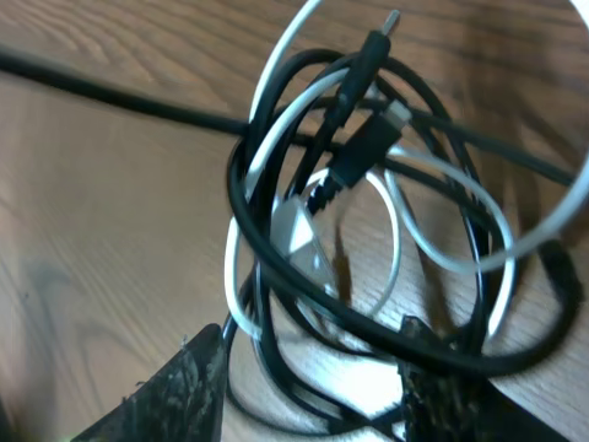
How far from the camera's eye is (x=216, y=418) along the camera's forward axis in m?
0.081

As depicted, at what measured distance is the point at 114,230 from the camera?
31.7cm

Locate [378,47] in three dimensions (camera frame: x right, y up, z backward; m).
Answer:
(0.021, 0.043, -0.099)

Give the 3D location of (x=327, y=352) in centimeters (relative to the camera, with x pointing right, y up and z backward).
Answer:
(1.6, -6.6, -19.9)

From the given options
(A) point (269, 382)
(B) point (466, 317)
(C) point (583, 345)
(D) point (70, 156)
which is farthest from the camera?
(D) point (70, 156)

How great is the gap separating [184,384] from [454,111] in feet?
0.500

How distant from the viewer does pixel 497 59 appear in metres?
0.159

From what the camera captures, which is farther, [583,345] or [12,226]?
[12,226]

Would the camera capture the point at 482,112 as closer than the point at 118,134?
Yes

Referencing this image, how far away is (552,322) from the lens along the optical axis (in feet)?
0.471

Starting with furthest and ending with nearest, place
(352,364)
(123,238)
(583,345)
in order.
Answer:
(123,238), (352,364), (583,345)

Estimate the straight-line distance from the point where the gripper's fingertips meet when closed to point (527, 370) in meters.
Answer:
0.103

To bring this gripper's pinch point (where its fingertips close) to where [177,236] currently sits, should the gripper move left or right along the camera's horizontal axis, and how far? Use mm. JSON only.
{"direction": "left", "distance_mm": 81}

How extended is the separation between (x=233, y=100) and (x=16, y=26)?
39.0 cm

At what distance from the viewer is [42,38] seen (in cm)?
42.1

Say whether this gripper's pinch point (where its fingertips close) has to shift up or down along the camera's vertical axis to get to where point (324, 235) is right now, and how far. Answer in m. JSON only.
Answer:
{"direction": "up", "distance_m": 0.027}

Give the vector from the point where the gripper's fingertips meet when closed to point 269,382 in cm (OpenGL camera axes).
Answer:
(-1.5, -5.4, -12.4)

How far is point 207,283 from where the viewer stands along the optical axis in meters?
0.251

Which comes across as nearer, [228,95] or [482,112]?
[482,112]

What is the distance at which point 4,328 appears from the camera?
1.435 feet

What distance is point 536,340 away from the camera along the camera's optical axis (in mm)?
146

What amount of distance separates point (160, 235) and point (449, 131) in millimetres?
205

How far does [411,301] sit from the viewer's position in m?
0.175

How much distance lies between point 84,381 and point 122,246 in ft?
0.407

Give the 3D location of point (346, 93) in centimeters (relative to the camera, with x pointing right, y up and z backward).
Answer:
(1.3, 3.2, -10.1)

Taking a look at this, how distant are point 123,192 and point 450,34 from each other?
0.253 meters

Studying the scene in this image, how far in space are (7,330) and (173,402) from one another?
18.70 inches
